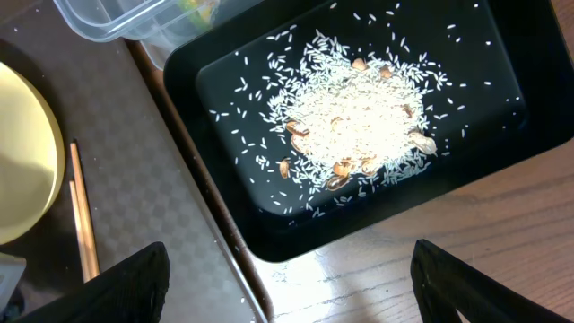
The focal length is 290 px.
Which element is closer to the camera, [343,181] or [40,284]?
[343,181]

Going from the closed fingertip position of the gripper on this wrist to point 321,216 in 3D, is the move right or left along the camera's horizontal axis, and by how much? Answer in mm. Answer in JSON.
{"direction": "right", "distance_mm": 35}

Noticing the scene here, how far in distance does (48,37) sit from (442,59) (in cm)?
34.8

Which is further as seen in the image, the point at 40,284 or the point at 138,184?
the point at 40,284

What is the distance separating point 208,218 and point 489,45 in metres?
0.287

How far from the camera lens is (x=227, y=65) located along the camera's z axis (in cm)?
25.5

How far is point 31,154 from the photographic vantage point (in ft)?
0.913

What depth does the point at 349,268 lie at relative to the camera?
0.919 feet

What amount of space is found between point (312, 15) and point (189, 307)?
300 millimetres

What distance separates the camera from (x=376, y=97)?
9.75 inches

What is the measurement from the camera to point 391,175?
0.259 metres

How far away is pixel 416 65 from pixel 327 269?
20.2cm

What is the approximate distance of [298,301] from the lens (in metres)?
0.289

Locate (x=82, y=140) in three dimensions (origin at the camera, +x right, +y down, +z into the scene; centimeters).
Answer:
(-19.1, -1.9, 27.4)

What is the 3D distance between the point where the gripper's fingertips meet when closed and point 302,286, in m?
0.213

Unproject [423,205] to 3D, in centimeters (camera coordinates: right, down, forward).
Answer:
(12.8, 4.2, 26.6)

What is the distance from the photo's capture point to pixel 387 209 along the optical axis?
243 mm

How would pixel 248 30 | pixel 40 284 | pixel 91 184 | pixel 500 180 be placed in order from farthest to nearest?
pixel 40 284
pixel 91 184
pixel 500 180
pixel 248 30

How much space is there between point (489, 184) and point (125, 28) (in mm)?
305

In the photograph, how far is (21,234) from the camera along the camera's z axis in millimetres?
294

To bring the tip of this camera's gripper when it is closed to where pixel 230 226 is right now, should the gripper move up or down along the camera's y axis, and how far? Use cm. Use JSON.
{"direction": "down", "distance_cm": 2.9}

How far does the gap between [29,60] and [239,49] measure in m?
0.198

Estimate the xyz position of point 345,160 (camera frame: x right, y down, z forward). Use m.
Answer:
(0.054, 0.000, 0.258)

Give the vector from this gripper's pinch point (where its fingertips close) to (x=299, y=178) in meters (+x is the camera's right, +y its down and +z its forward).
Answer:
(0.014, -0.019, 0.171)

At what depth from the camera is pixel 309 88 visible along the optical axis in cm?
25.2

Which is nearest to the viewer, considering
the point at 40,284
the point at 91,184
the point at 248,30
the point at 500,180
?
the point at 248,30
